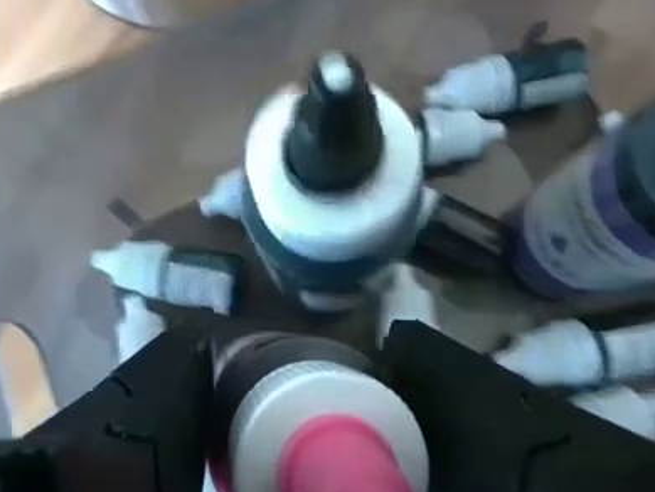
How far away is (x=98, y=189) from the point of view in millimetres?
186

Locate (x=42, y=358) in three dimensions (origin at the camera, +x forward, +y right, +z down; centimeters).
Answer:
(17.3, -9.6, 3.8)

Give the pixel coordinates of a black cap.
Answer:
(330, 169)

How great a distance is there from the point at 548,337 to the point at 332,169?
0.107 metres

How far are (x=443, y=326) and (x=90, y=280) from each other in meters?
0.118

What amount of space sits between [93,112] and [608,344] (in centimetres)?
18.3

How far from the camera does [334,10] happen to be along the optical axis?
0.204 m

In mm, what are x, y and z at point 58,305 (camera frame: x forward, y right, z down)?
(177, -92, 21)

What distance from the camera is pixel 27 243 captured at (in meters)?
0.181

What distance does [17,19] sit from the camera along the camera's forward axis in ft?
0.655

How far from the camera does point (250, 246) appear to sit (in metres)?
0.180

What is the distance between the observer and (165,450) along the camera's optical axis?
0.066 m

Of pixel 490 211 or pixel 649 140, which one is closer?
pixel 649 140

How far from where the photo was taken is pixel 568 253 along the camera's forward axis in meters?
0.145

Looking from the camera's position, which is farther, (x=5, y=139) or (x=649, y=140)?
(x=5, y=139)

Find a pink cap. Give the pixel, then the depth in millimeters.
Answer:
[330,449], 65 millimeters

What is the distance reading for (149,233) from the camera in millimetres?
183

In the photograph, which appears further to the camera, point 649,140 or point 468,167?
point 468,167
